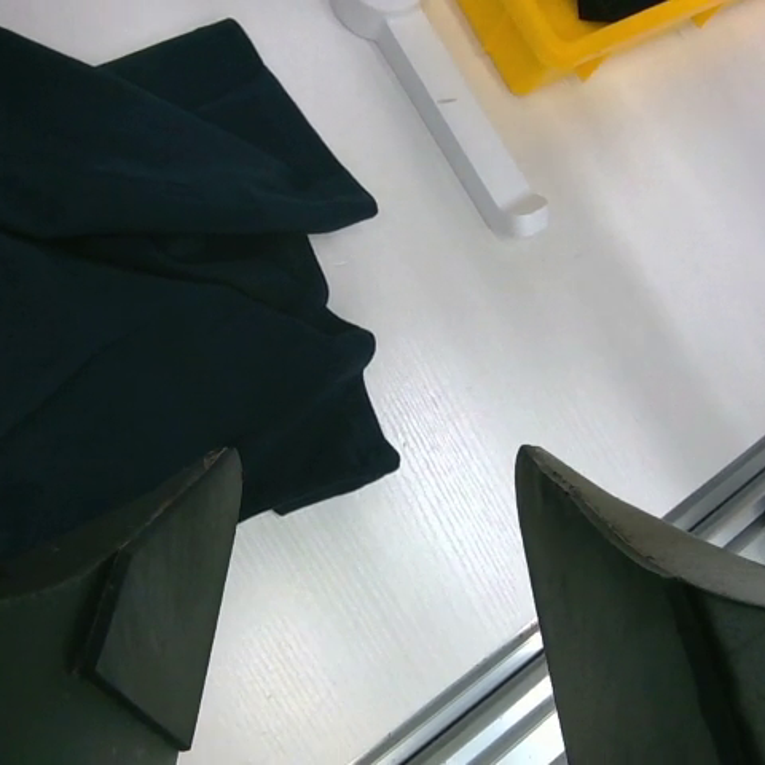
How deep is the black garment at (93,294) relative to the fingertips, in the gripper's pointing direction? 130 millimetres
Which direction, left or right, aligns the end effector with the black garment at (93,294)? left
